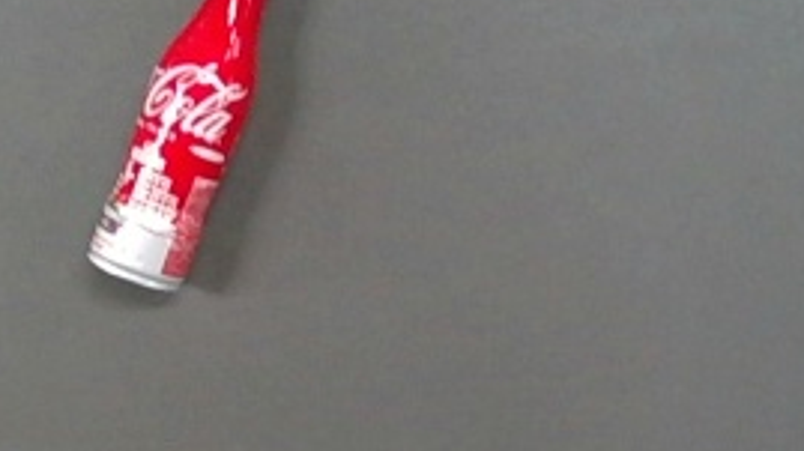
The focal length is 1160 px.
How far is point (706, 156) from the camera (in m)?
0.62
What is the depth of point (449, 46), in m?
0.62
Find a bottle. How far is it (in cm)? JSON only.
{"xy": [198, 91], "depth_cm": 58.0}
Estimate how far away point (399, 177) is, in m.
0.63
